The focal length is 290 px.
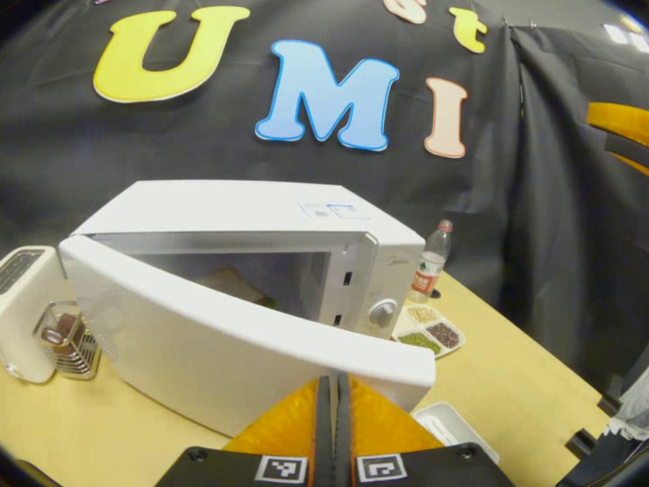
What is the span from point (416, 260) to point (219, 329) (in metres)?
0.287

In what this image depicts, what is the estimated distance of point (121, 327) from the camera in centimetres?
18.0

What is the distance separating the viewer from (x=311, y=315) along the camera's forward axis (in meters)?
0.442

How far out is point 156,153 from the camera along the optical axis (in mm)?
475

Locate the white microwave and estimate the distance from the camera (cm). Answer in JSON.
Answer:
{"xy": [259, 213], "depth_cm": 34.1}

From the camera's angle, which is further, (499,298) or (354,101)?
(499,298)

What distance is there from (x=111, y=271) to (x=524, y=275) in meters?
1.150

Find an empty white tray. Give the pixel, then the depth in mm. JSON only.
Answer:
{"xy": [454, 428], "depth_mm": 292}

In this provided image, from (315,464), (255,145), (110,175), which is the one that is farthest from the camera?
(255,145)

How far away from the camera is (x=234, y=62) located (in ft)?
1.541

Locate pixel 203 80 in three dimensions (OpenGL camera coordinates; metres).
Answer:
(-0.252, 0.389, -0.452)

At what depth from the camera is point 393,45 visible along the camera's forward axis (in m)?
0.587

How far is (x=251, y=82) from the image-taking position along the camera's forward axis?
1.664 feet

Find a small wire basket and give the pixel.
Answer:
[66, 344]

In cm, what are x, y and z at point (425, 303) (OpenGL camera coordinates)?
(26.1, -17.4, -67.5)

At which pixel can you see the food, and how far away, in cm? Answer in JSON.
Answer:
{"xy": [246, 285], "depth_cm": 48.0}

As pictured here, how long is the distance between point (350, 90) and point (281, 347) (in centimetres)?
69.0

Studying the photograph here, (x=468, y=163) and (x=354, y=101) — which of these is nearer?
(x=354, y=101)

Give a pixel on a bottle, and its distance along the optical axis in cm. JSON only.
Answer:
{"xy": [431, 259], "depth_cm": 61.7}

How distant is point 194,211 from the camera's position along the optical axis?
1.051 feet

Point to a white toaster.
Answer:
(6, 304)

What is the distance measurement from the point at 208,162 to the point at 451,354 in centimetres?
68.3

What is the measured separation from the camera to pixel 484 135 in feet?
2.670
